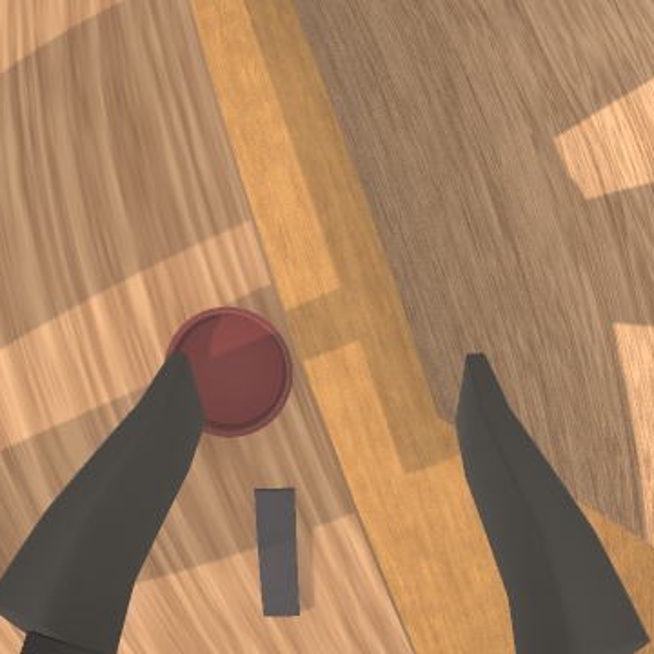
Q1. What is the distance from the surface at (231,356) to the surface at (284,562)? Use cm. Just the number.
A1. 10.0

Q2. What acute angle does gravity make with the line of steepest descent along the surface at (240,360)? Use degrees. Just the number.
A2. 90

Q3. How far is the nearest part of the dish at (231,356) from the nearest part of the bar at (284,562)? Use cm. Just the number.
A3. 2.8

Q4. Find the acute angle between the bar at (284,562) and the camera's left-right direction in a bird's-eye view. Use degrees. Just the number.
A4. 89

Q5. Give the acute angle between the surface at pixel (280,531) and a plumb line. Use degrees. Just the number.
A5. 90

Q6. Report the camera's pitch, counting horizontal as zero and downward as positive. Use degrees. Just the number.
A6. 84

